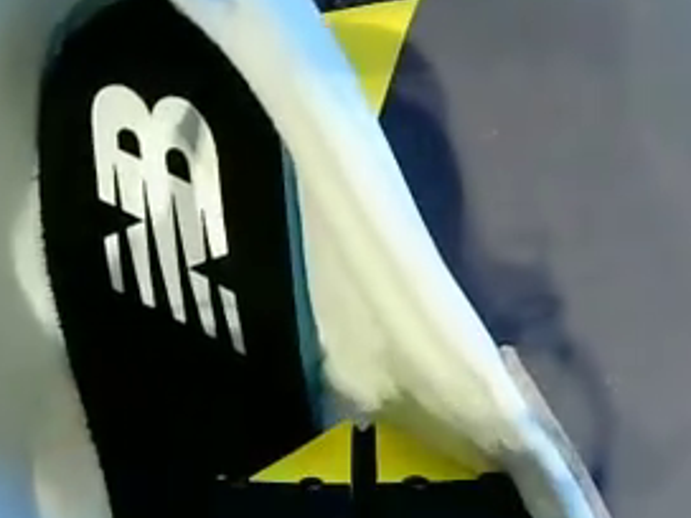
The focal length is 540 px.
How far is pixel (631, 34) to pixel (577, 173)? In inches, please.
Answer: Between pixel (631, 34) and pixel (577, 173), the distance is 2in.
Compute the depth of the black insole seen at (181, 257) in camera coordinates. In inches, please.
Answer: From the lens, the black insole seen at (181, 257) is about 4in away.
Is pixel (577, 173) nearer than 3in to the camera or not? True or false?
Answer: false
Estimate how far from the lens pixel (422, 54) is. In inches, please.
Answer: The photo places pixel (422, 54) at a depth of 6in.
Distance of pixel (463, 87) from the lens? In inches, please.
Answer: The camera sees pixel (463, 87) at a depth of 6in.
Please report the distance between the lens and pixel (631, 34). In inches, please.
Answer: Looking through the camera, pixel (631, 34) is about 6in away.
